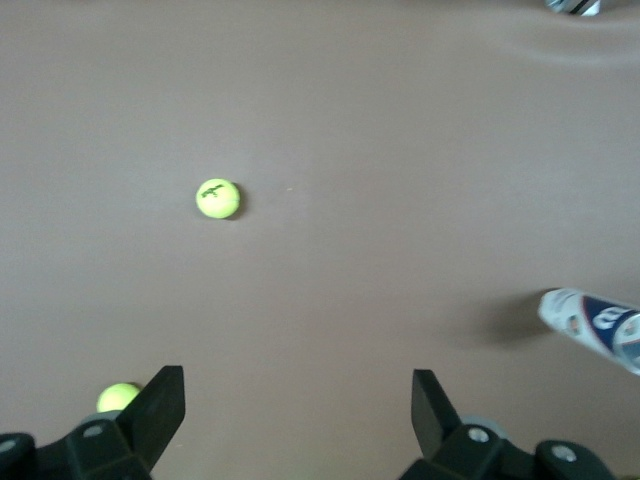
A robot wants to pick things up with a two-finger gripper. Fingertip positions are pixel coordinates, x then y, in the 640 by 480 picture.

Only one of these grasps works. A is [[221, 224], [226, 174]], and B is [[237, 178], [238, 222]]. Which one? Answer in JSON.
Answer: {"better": "A", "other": "slips"}

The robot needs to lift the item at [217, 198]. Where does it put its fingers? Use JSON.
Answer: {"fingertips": [[215, 223], [224, 174]]}

